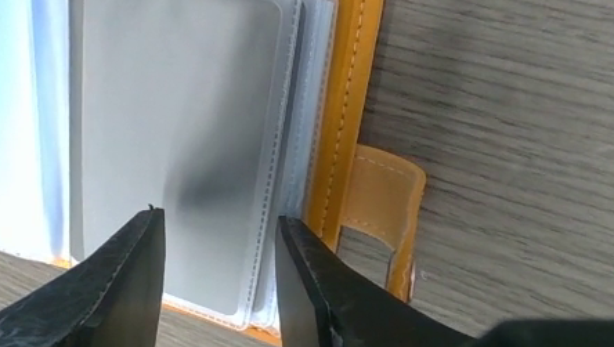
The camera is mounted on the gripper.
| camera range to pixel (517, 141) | 0.135 meters. |
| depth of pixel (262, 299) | 0.161 meters. |
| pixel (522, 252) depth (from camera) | 0.144 meters. |
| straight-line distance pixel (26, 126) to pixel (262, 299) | 0.082 meters. |
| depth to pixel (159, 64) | 0.142 meters. |
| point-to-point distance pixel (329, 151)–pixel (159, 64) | 0.046 meters. |
